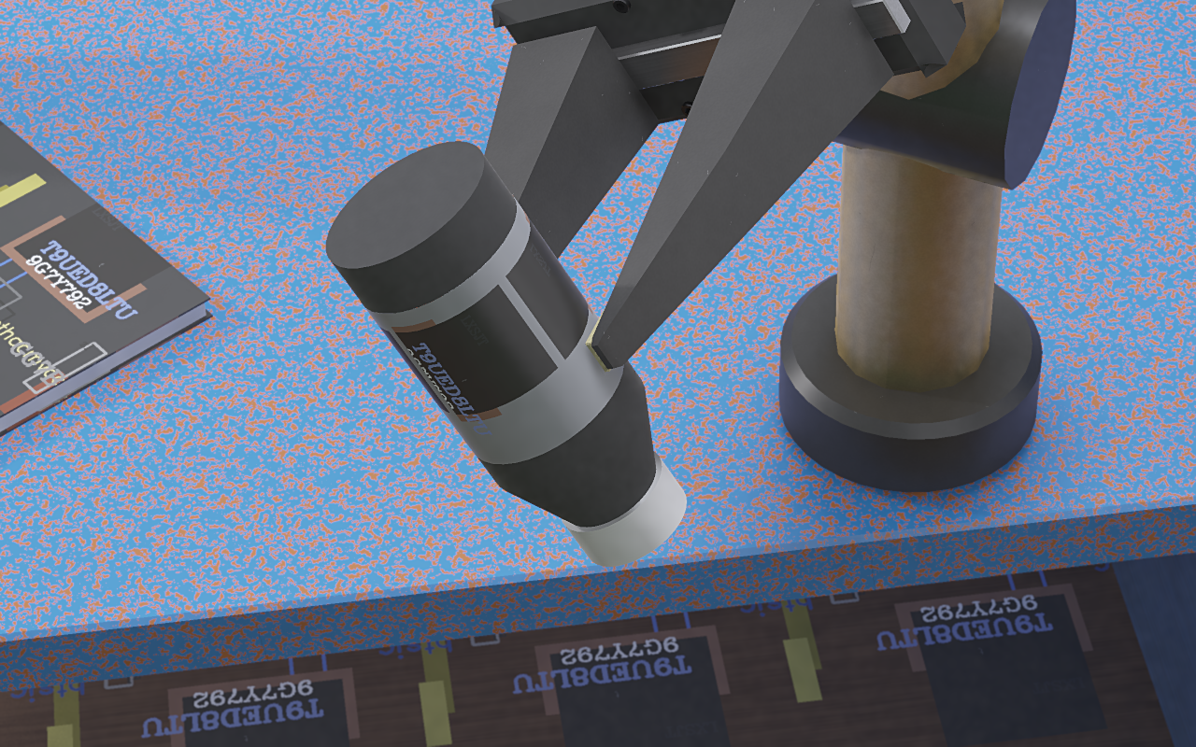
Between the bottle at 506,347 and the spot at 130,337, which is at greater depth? The spot at 130,337
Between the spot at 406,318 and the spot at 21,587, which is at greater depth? The spot at 21,587
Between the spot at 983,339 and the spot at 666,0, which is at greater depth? The spot at 983,339
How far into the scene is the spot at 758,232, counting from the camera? ~130.4 centimeters
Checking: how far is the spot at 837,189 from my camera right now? ~132.3 centimeters
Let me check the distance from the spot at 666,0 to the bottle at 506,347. ~14.4 centimeters
